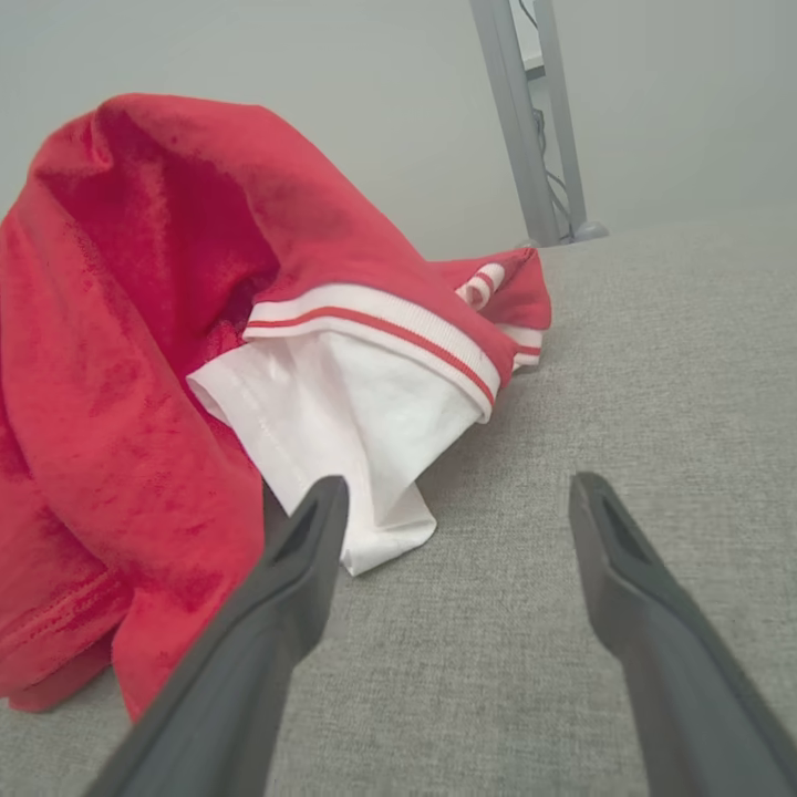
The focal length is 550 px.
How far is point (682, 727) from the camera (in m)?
0.060
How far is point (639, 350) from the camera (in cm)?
23.2
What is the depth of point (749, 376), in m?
0.199
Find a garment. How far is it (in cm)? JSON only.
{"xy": [198, 261], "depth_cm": 22.7}
